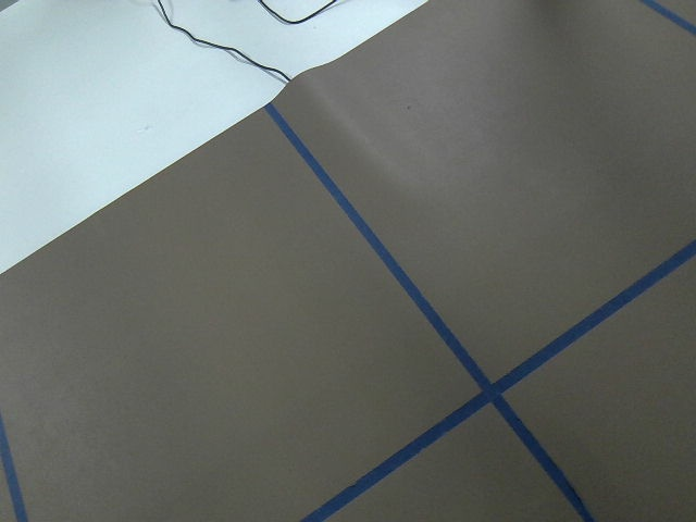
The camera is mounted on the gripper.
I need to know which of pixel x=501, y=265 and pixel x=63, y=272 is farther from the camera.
pixel x=63, y=272
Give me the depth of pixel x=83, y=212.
0.716 m
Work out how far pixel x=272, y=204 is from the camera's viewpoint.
0.529 m
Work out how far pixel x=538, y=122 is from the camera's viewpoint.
0.505 m
